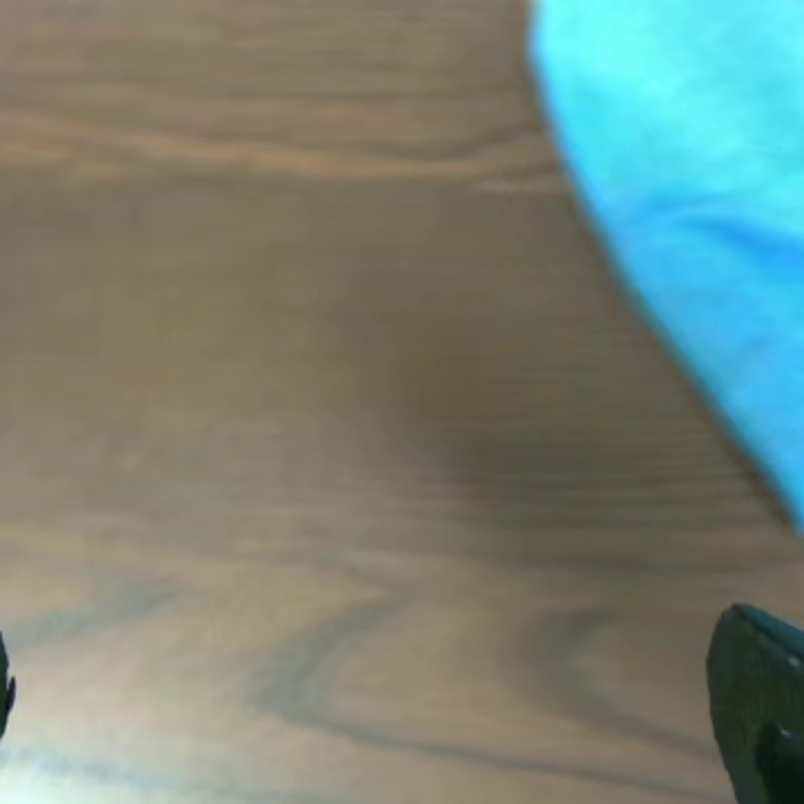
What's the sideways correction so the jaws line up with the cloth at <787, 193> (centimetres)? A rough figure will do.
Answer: 19 cm to the right
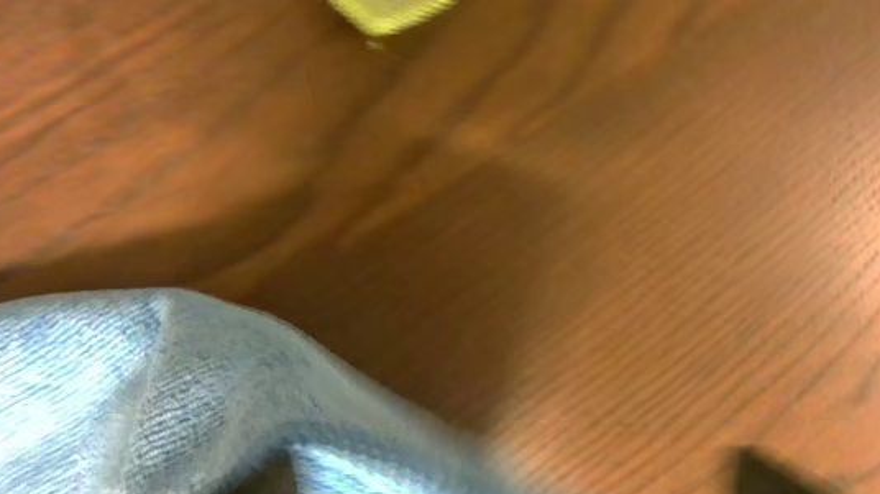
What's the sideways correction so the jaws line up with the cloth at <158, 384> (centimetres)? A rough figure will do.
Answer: 10 cm to the left
